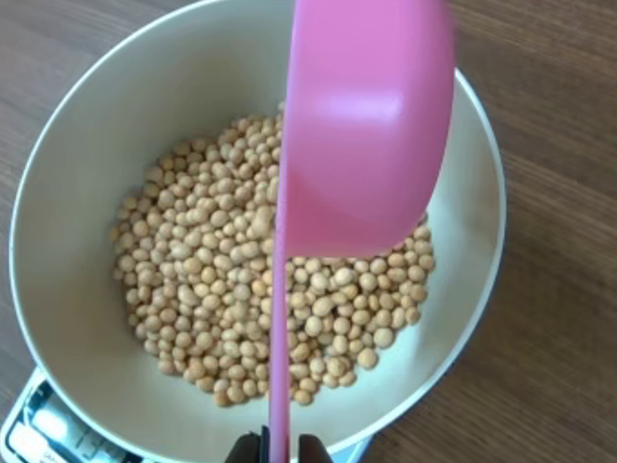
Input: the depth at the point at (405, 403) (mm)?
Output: 163 mm
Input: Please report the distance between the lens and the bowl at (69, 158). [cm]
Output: 22.6 cm
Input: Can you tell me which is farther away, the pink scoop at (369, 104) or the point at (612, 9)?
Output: The point at (612, 9)
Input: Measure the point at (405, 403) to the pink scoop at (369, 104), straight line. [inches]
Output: 3.5 in
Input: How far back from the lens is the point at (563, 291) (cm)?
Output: 26.3 cm
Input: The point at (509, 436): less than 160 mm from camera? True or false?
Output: False
